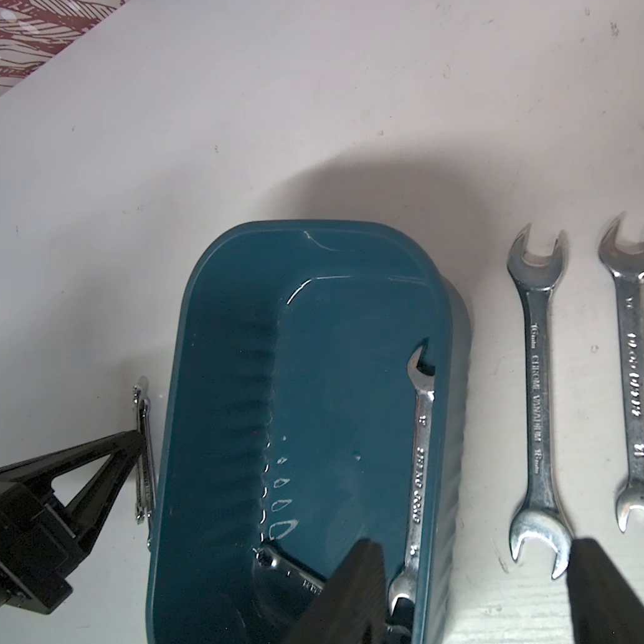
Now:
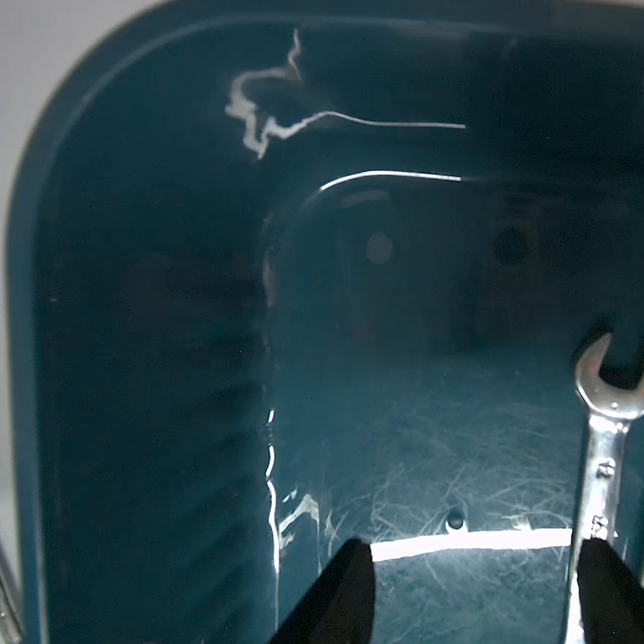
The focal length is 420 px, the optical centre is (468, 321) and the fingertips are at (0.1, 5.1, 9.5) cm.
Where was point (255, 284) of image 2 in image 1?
[273, 327]
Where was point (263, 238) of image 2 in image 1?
[276, 308]
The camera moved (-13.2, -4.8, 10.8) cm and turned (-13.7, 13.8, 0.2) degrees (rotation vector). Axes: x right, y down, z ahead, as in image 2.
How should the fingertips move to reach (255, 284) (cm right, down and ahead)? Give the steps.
In image 1: (273, 327)
Lens distortion: small
Without the rotation = (273, 327) rotated by (13.7, -13.8, -0.2) degrees = (123, 218)
Shift in x = 123 − 255 = -132 px
Pixels from centre = 123 − 468 = -345 px
Depth = (focal length × move right − pixels from centre × move ahead) ÷ shift = (420 × (-13.2) − (-345) × 10.8) ÷ (-132) = (-5544 − (-3726)) ÷ (-132) = -1818 ÷ (-132) = 13.8 cm
Right of the camera = (x − centre x) × depth ÷ focal length = (255 − 468) × 13.8 ÷ 420 = -7.0 cm
Down from the camera = (y − centre y) × depth ÷ focal length = (284 − 321) × 13.8 ÷ 420 = -1.2 cm
From the fingertips = (right, down, depth) − fingertips = (-7.0, -1.2, 13.8) − (0.1, 5.1, 9.5) = (-7.1, -6.3, 4.3) cm
Between the fingers? no
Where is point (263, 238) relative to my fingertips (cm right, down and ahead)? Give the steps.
In image 1: (276, 308)
Lens distortion: small
Without the rotation = (276, 308) rotated by (13.7, -13.8, -0.2) degrees = (123, 194)
Shift in x = 123 − 263 = -140 px
Pixels from centre = 123 − 468 = -345 px
Depth = (focal length × move right − pixels from centre × move ahead) ÷ shift = (420 × (-13.2) − (-345) × 10.8) ÷ (-140) = (-5544 − (-3726)) ÷ (-140) = -1818 ÷ (-140) = 13.0 cm
Right of the camera ≈ -6.3 cm
Down from the camera ≈ -2.4 cm
From the fingertips = (right, down, depth) − fingertips = (-6.3, -2.4, 13.0) − (0.1, 5.1, 9.5) = (-6.4, -7.5, 3.5) cm
Between the fingers? no
